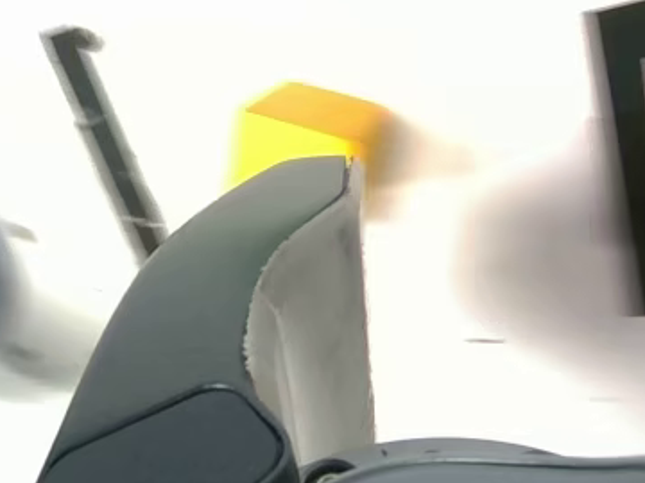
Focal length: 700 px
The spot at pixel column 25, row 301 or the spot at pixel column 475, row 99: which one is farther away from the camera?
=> Looking at the spot at pixel column 25, row 301 and the spot at pixel column 475, row 99, the one further back is the spot at pixel column 25, row 301.
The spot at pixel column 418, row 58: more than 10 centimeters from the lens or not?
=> Yes.
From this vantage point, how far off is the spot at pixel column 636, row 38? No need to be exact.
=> From the lens, the spot at pixel column 636, row 38 is about 20 centimeters away.
